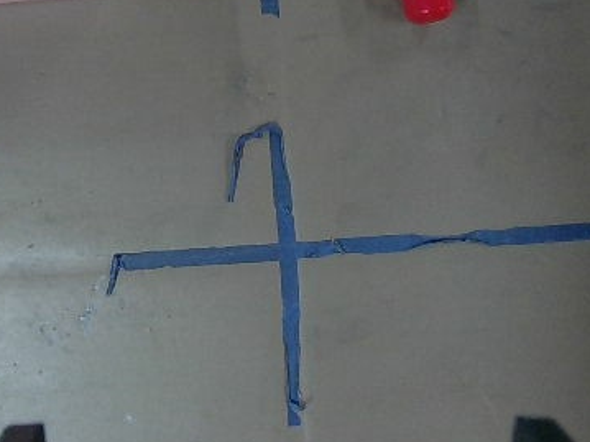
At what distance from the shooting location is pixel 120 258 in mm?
435

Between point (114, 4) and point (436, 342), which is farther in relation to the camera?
point (436, 342)

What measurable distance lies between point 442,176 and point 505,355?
10.9cm

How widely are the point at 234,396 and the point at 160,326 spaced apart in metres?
0.060

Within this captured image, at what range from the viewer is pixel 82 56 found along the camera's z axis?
1.375 feet

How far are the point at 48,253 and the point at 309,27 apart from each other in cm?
19.9

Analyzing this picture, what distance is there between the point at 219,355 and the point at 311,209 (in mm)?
100

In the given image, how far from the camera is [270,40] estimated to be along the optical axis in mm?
425

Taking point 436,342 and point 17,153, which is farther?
point 436,342

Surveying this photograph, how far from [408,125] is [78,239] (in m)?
0.200

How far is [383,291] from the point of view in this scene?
0.448 metres

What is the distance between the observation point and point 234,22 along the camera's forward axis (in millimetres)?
422

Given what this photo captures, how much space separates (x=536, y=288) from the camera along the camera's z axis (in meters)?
0.453

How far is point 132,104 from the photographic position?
0.425 m

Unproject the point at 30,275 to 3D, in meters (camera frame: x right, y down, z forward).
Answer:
(-0.154, 0.032, 0.433)

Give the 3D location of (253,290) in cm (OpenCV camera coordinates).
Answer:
(-2.4, 4.0, 44.3)

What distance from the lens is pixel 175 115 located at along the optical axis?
42.7 centimetres

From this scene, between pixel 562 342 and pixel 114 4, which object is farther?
pixel 562 342

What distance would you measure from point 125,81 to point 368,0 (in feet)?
0.477

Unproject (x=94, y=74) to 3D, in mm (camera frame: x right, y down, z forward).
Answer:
(-114, -83, 421)

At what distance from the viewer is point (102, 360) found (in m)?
0.443
